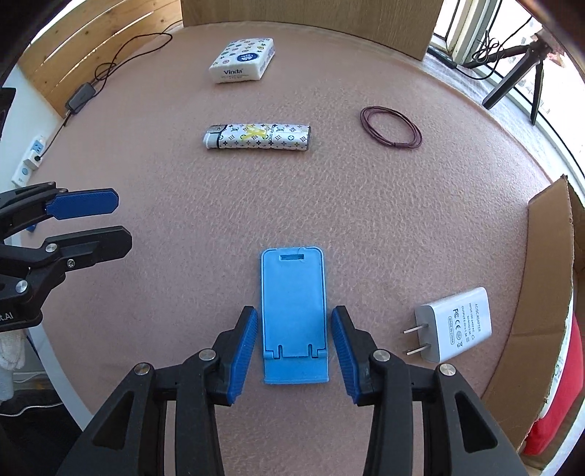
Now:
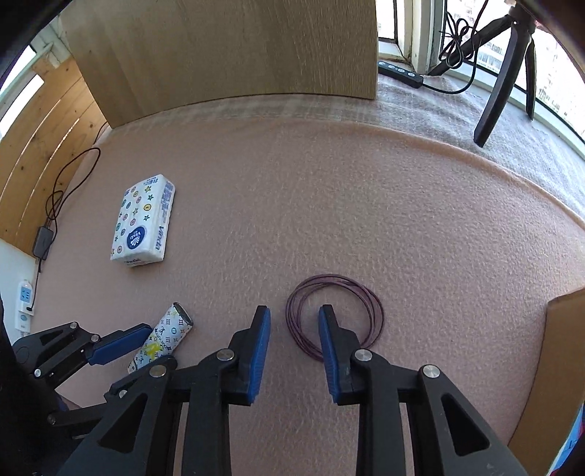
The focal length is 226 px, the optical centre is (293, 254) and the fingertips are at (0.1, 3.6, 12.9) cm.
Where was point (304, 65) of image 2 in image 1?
[382, 24]
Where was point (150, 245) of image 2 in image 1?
[258, 63]
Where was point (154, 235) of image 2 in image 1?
[262, 61]
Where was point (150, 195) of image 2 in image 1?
[263, 43]
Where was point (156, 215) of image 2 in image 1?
[265, 54]
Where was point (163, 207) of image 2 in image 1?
[269, 55]
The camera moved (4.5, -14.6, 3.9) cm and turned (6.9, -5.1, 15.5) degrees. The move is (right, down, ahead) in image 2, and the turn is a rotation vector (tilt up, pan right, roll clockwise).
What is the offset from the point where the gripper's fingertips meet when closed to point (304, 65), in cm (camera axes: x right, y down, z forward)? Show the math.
Same point in image 1: (382, 24)
Lens distortion: too large to triangulate
Depth by eye ≈ 17.0 cm
Right of the camera ≈ 1.1 cm
Down from the camera ≈ -19.2 cm
From the fingertips = (right, down, depth) - fingertips = (1.1, -19.2, 17.0) - (0.1, 3.6, 12.9) = (1.0, -22.8, 4.1) cm
Between the fingers? no
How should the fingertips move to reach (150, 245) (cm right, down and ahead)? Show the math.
Same point in image 1: (258, 63)
Lens distortion: too large to triangulate
Depth by eye ≈ 14.7 cm
Right of the camera ≈ -10.9 cm
Down from the camera ≈ -0.7 cm
From the fingertips = (right, down, depth) - fingertips = (-10.9, -0.7, 14.7) - (0.1, 3.6, 12.9) = (-11.0, -4.3, 1.8) cm
Between the fingers? no
